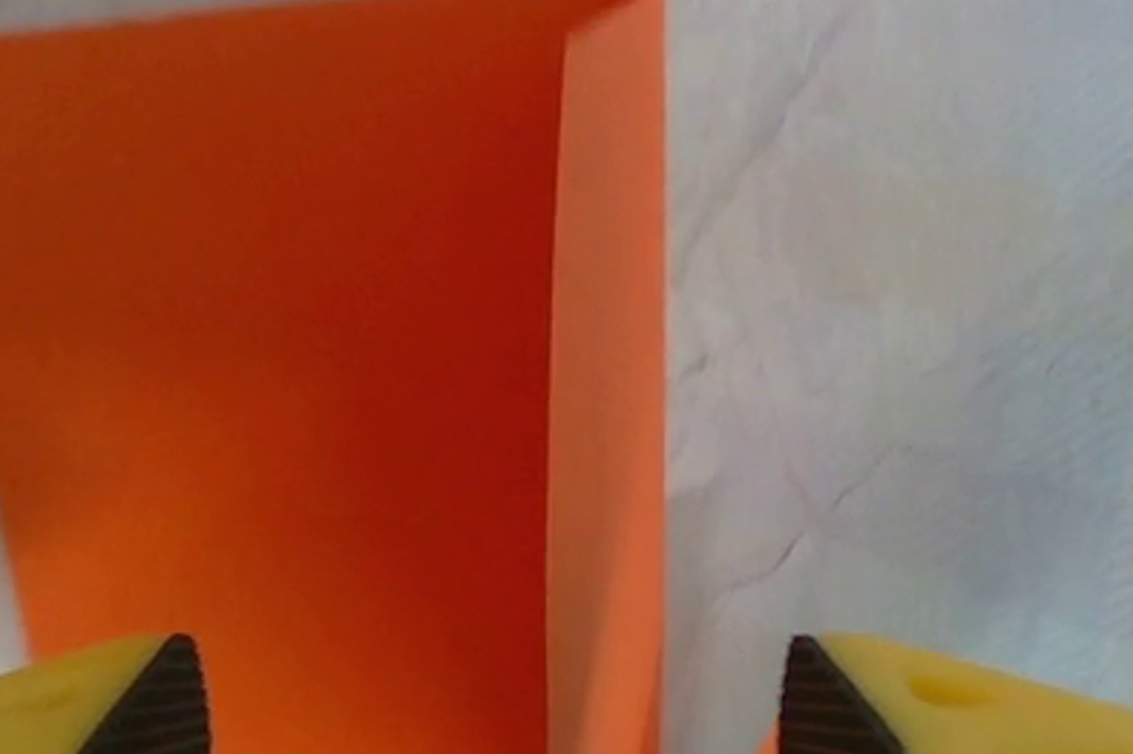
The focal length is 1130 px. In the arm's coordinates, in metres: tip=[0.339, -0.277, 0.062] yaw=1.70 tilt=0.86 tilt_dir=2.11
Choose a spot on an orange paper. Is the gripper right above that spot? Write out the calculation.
Orange paper: pixel (297, 435)
Going straight down, the gripper lands at: (245, 575)
Error right in the image ≈ 0.006 m
Error up in the image ≈ 0.014 m
Image right, in the arm's axes = (cos(yaw), sin(yaw)) = (cos(1.70), sin(1.70)) = (-0.129, 0.992)
Image up, in the arm's axes = (-sin(yaw), cos(yaw)) = (-0.992, -0.129)
Move = error right × image right + error up × image up = 0.006 × (-0.129, 0.992) + 0.014 × (-0.992, -0.129) = (-0.015, 0.004) m
Target = tip + move = (0.339, -0.277) + (-0.015, 0.004) = (0.324, -0.273) m
Length of the move = √((-0.015)² + 0.004²) = 0.016 m
Lined up (within 0.02 m)? 0.016 < 0.02, so yes
